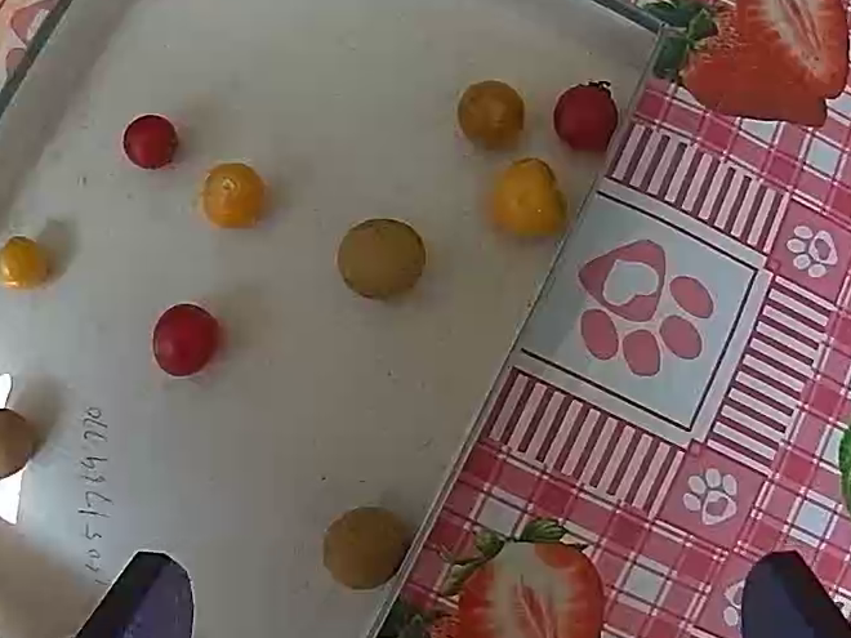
### Which direction would be a mistaken instruction for sliding from the red tomato @ x=186, y=337 over to the yellow tomato @ x=530, y=203 in this image, left or right? Return JSON.
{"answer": "left"}

### Rotating the picture 90 degrees counterclockwise, which would sit farther left, the yellow tomato @ x=530, y=203 or the red tomato @ x=186, y=337? Return JSON.
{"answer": "the yellow tomato"}

### Pulling a string tight with the red tomato @ x=186, y=337 as the anchor and the pale round fruit @ x=379, y=255 as the far end, which way does it stretch in the image, right or left? Return JSON.
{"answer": "right"}

### If you numbered the pale round fruit @ x=379, y=255 and the yellow tomato @ x=530, y=203 from right to left, which would get number 1: the pale round fruit @ x=379, y=255 or the yellow tomato @ x=530, y=203? Return JSON.
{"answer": "the yellow tomato"}

